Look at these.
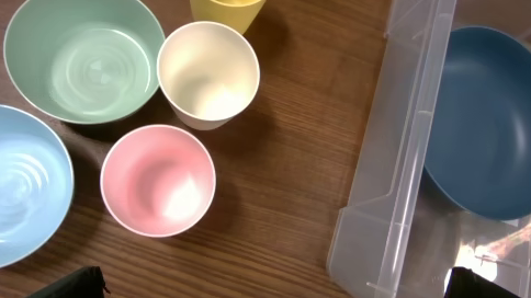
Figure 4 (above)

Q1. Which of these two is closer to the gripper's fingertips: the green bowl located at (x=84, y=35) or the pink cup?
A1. the pink cup

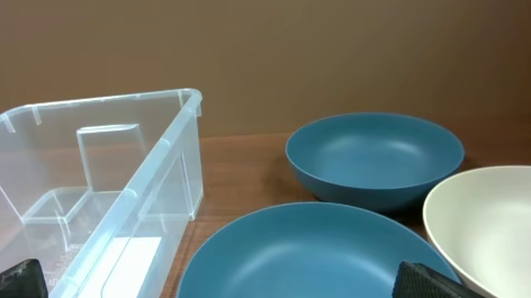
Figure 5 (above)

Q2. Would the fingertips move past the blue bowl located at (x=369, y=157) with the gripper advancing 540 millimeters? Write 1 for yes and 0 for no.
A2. 1

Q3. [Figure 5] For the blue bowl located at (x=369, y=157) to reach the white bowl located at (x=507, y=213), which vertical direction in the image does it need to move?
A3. down

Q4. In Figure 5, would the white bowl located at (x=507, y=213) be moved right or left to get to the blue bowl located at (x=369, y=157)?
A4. left

